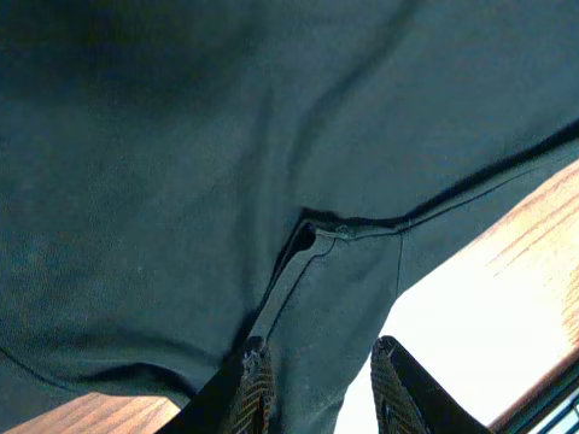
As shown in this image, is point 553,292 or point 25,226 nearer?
point 25,226

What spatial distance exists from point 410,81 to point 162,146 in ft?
0.56

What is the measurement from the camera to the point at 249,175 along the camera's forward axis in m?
0.26

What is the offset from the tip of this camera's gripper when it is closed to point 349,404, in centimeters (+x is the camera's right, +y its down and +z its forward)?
(3.8, 10.7, 19.5)

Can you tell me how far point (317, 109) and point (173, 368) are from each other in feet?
0.65

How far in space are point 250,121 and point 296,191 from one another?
0.05 meters

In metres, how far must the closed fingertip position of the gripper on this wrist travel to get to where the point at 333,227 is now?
0.17

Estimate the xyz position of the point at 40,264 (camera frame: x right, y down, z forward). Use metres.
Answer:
(-0.150, 0.029, 0.249)

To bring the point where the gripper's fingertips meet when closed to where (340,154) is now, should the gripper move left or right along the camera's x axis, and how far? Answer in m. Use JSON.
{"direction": "right", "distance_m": 0.028}

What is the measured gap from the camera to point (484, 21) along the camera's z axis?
10.47 inches

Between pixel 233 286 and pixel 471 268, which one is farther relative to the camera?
pixel 471 268

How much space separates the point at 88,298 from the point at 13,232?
57mm

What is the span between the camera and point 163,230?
0.839 feet

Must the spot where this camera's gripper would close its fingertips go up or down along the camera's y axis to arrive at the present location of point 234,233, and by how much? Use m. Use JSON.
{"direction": "up", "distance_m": 0.023}

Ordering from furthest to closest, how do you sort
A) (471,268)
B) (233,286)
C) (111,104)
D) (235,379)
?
(471,268)
(233,286)
(111,104)
(235,379)

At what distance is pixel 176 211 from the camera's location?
0.837 ft

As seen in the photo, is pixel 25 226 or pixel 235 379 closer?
pixel 235 379

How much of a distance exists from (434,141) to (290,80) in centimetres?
11.1

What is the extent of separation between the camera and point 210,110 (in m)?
0.25

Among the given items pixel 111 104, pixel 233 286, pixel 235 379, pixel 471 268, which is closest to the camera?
pixel 235 379

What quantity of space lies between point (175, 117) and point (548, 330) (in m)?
0.33

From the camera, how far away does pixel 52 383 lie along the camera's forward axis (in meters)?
0.26

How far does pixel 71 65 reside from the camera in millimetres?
236

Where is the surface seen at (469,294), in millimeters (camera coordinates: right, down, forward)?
(140, 60, 293)

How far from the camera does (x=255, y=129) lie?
25.5 cm

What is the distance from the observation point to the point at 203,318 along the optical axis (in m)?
0.27

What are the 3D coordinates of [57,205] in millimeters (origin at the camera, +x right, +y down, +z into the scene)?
(-138, -7, 245)
